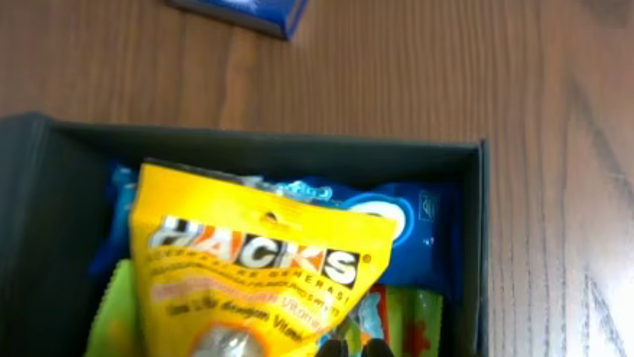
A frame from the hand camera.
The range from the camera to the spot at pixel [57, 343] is 21.2 cm.
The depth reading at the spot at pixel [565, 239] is 24.0 cm.
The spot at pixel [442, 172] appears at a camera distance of 20.2 cm.
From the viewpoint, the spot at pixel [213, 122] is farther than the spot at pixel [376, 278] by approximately 7.6 cm.
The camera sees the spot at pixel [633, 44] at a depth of 26.4 cm.
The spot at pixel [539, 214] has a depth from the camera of 24.5 cm.
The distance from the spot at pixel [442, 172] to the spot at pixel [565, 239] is 9.4 cm.
